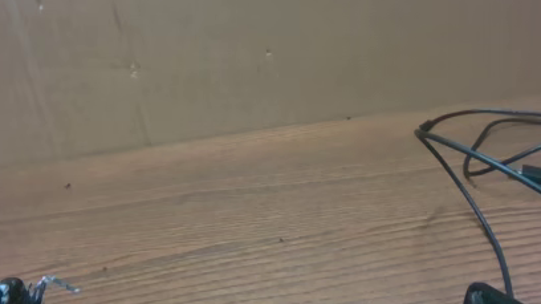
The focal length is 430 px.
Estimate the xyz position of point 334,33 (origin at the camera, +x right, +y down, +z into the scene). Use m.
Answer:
(0.087, -0.161, 0.586)

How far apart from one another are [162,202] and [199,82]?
0.196 meters

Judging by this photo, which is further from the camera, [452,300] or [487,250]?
[487,250]

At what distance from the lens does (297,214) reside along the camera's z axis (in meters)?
0.442

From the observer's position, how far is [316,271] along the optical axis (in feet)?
1.201

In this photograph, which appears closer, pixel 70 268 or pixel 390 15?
pixel 70 268

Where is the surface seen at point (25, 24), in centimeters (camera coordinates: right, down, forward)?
(-33.5, -17.5, 57.0)

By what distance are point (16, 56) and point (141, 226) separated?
33.2 centimetres

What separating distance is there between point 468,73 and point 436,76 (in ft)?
0.147

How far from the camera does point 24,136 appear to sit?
63.7 cm

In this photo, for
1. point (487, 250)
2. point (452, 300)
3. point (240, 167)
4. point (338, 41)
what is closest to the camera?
point (452, 300)

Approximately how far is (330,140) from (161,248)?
0.273 m

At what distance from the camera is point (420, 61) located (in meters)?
0.606

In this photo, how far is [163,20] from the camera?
57.3cm

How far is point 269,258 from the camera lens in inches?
15.24

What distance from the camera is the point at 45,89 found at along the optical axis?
60.9cm

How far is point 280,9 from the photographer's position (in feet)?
1.875

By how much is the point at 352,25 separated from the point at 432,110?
169 mm

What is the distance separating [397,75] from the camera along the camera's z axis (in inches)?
24.15

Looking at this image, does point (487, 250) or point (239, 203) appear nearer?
point (487, 250)

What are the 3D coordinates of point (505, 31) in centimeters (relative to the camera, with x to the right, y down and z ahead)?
(32.0, -16.4, 59.1)

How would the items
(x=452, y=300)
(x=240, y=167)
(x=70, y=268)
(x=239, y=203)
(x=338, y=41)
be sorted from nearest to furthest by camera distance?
(x=452, y=300)
(x=70, y=268)
(x=239, y=203)
(x=240, y=167)
(x=338, y=41)

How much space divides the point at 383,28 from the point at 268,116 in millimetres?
200
